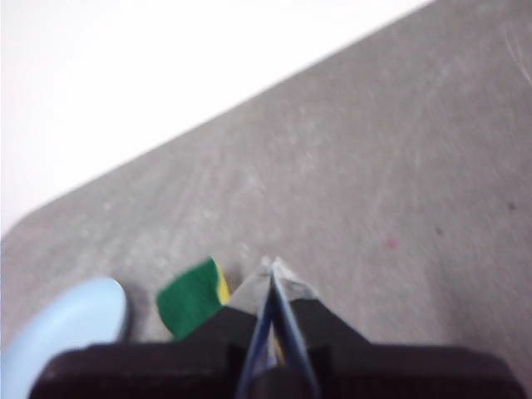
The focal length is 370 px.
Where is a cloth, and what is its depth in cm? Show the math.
Position in the image: (193, 307)
Endpoints: (162, 321), (223, 273)
Apparent span = sqrt((223 - 162)**2 + (321 - 273)**2) = 78 px
True span ~ 6.8 cm
Distance = focal length * true span / apparent span = 370 * 6.8 / 78 = 32.3 cm
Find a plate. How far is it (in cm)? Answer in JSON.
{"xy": [66, 325], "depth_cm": 45.8}
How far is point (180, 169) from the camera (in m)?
0.679
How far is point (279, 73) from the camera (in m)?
0.763
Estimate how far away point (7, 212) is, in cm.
103.2
